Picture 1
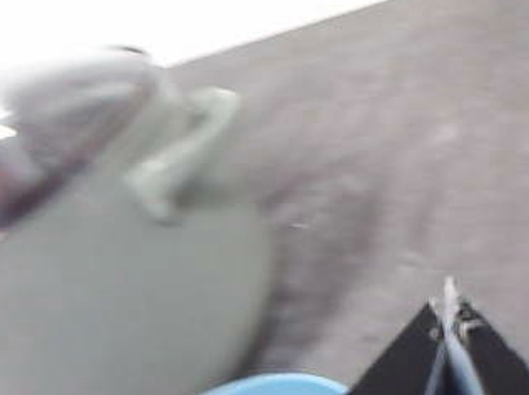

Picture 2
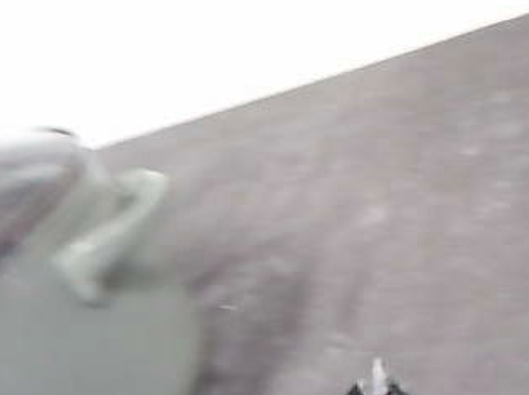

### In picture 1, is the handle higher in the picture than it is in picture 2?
Yes.

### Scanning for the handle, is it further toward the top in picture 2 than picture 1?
No.

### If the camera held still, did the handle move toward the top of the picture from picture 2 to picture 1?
Yes.

